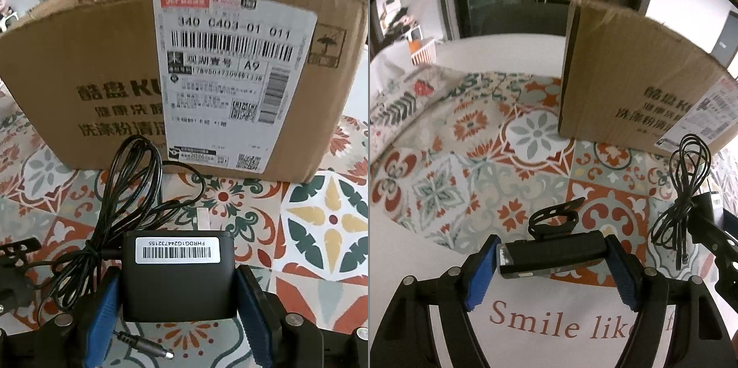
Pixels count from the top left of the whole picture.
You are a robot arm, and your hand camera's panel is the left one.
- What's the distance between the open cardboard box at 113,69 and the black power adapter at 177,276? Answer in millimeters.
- I get 116 millimeters.
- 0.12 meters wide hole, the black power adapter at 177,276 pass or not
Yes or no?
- yes
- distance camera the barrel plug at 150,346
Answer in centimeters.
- Around 12.8 centimeters.
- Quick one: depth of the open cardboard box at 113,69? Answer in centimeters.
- I'd say 12.5 centimeters.
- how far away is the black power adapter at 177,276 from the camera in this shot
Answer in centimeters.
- Roughly 10.5 centimeters from the viewpoint.
